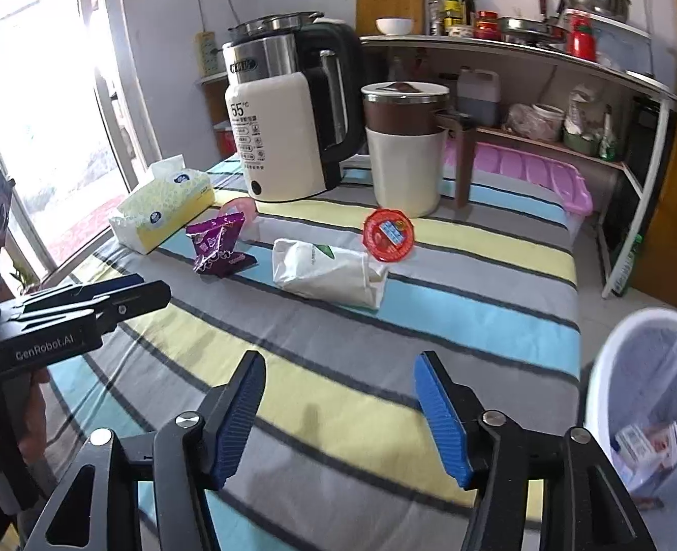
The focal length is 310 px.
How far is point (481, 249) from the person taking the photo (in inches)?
10.86

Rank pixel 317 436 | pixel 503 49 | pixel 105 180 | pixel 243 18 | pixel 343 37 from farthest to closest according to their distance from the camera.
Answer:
pixel 105 180 → pixel 243 18 → pixel 503 49 → pixel 343 37 → pixel 317 436

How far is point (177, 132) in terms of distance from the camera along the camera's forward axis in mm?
1171

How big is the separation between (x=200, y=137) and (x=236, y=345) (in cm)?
138.4

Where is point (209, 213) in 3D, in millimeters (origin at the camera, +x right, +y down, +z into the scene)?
(-178, -86, 402)

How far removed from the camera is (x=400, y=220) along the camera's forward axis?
262 mm

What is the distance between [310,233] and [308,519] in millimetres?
265

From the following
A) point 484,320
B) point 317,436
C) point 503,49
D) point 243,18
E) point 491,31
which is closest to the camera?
point 317,436

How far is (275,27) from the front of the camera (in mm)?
952

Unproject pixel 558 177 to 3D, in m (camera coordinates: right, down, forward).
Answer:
(0.705, -0.317, 0.784)

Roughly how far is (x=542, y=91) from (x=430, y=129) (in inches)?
43.42

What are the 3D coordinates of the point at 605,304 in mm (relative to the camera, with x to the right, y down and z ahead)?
(904, 94, 770)

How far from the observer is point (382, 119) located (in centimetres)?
26.6

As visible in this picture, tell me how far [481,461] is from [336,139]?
378 mm

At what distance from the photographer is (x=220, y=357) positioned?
0.217 metres

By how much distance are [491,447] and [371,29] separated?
4.717 feet

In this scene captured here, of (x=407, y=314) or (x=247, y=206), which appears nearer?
(x=407, y=314)

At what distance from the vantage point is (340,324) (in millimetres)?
230

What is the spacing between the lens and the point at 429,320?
22.2 centimetres

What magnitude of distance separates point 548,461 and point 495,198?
0.346 m

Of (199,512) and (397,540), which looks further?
(397,540)

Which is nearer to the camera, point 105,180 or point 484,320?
point 484,320

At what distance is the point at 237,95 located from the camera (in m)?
0.315
